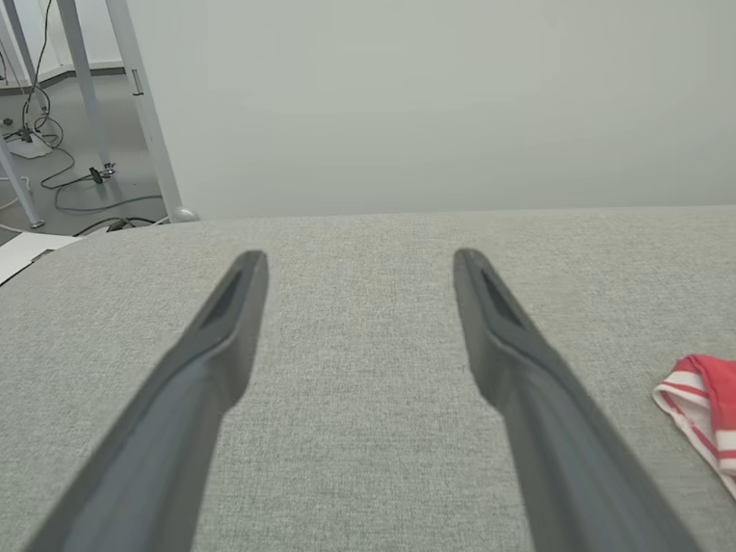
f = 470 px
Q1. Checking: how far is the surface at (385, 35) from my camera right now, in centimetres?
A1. About 54.4 cm.

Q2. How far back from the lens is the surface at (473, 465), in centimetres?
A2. About 22.4 cm.

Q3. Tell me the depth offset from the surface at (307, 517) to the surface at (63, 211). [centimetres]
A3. About 110.0 cm.

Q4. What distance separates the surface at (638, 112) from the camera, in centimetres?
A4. About 58.0 cm.

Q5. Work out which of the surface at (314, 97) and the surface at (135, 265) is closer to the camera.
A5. The surface at (135, 265).

